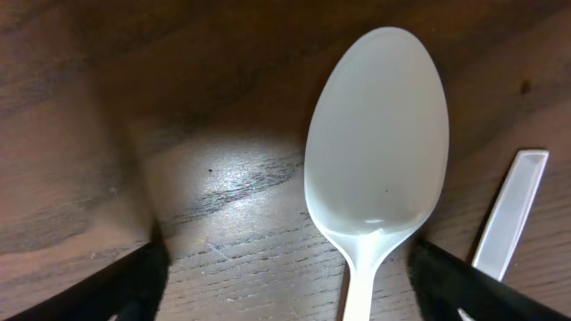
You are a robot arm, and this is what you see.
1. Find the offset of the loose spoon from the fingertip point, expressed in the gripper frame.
right by 2.6 cm; up by 4.1 cm; back by 0.1 cm
